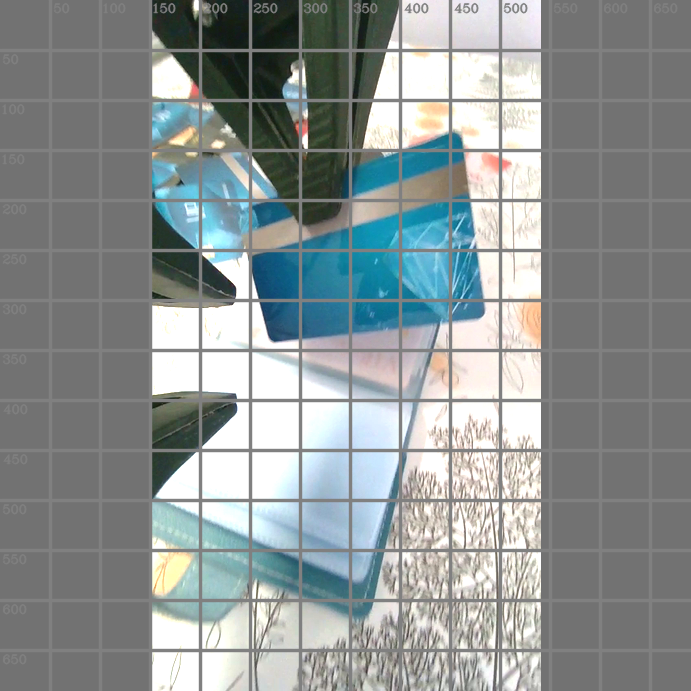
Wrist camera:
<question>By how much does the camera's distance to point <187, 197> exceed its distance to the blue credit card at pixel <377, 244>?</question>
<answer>130 millimetres.</answer>
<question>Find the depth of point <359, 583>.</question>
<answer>116 millimetres.</answer>
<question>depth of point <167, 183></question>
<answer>253 millimetres.</answer>
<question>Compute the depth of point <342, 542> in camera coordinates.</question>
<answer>117 millimetres.</answer>
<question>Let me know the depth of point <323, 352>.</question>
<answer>163 millimetres.</answer>
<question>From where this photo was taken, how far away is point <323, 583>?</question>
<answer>116 millimetres.</answer>
